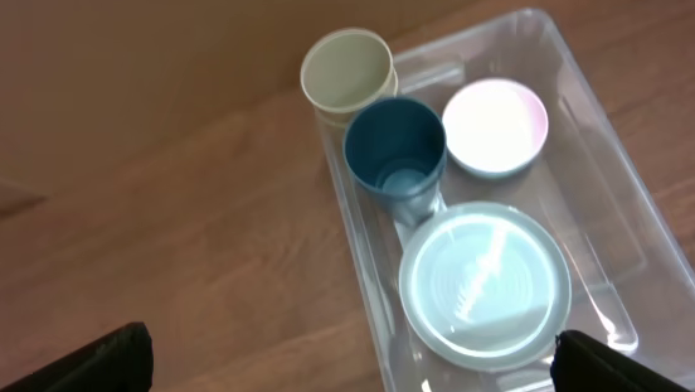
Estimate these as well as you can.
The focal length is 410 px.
Question: How much more depth does point (x=67, y=218) have than point (x=354, y=63), in inches? No need to be exact.
Answer: 10 inches

Question: Estimate the depth separation of point (x=156, y=251) relative to point (x=631, y=274). In inches, please. No need to be exact.
Answer: 7 inches

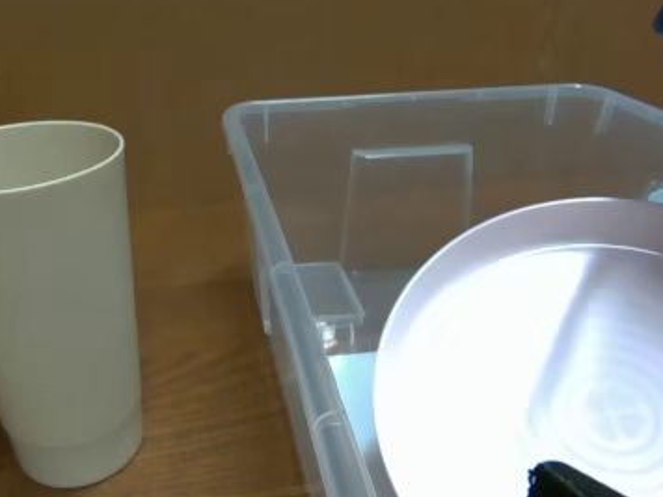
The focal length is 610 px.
Question: How much more depth does point (x=295, y=205) have than point (x=10, y=414), in inches? No need to be exact.
Answer: 8 inches

